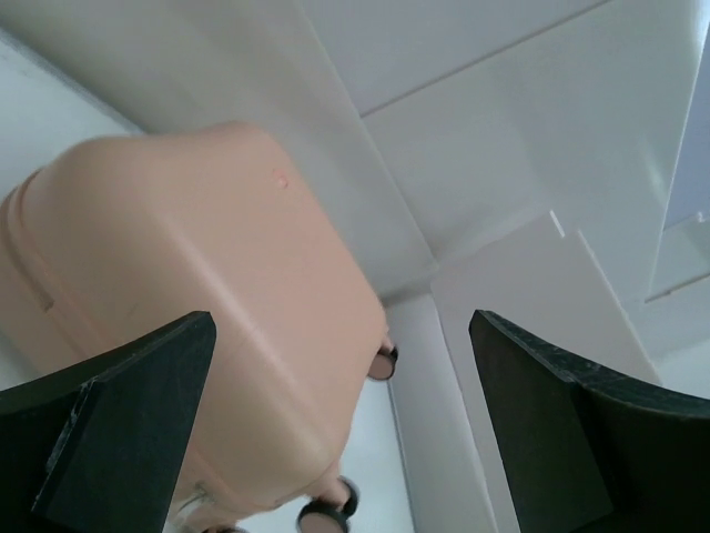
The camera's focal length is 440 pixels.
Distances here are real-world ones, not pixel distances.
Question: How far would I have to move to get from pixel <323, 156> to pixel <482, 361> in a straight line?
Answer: Estimated: 802 mm.

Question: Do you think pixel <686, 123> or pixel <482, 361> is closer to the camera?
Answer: Pixel <482, 361>, by the look of it.

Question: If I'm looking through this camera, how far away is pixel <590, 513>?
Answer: Its depth is about 77 mm.

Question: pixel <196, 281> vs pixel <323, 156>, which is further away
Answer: Pixel <323, 156> is the more distant one.

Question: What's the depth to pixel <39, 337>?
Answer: It's 389 mm away.

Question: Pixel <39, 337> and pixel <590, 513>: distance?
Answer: That's roughly 454 mm.

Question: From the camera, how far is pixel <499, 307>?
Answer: About 1088 mm.

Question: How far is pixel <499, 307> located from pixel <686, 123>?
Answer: Around 601 mm.

